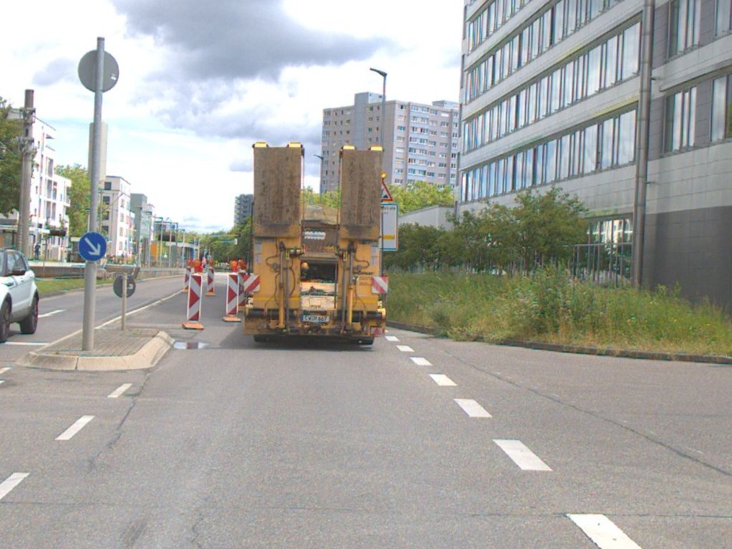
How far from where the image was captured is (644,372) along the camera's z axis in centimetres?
1789

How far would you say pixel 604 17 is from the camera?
50.4m

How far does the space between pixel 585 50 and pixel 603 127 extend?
4.73m

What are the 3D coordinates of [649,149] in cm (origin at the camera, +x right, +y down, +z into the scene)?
(1047, -441, 4345)

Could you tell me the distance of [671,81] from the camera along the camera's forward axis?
42.2 meters

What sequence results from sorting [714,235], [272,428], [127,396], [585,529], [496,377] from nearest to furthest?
[585,529] → [272,428] → [127,396] → [496,377] → [714,235]

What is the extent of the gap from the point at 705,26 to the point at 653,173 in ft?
20.3

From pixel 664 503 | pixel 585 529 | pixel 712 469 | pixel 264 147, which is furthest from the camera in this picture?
pixel 264 147

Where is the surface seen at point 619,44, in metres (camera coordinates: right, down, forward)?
(10.46, -9.05, 48.32)

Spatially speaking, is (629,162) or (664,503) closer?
(664,503)

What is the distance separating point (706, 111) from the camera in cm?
3878

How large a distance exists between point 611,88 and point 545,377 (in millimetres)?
34635

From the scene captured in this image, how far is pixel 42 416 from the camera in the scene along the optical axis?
11122 millimetres

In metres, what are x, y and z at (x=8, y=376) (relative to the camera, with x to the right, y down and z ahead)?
(-4.59, 1.25, 14.77)

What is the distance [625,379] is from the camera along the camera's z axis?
16609mm

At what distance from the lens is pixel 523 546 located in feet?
21.5

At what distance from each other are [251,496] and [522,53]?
59815 millimetres

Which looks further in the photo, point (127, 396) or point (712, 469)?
point (127, 396)

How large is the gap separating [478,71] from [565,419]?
66.1 m

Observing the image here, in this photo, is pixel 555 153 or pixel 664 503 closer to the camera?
pixel 664 503

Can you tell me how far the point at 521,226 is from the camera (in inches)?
1335

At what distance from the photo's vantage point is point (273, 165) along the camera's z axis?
786 inches

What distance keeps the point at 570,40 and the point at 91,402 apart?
152ft
